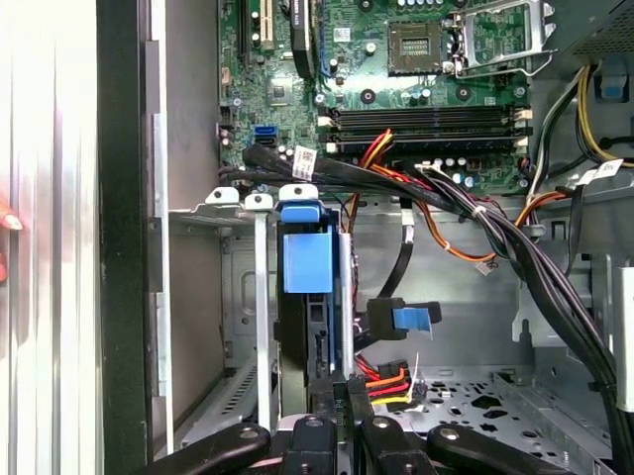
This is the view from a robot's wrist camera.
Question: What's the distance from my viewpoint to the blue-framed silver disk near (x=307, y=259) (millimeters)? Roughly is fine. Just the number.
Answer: 173

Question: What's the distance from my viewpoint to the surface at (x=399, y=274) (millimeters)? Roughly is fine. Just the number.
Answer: 265

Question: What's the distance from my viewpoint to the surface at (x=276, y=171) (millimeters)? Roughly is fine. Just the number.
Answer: 254

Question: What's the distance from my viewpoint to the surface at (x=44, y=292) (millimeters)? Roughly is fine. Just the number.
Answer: 344

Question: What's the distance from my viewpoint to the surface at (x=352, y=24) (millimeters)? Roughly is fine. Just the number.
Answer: 312

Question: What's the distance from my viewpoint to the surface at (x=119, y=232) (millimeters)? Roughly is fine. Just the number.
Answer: 160

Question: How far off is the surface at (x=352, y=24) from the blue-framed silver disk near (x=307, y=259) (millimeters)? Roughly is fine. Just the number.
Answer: 231

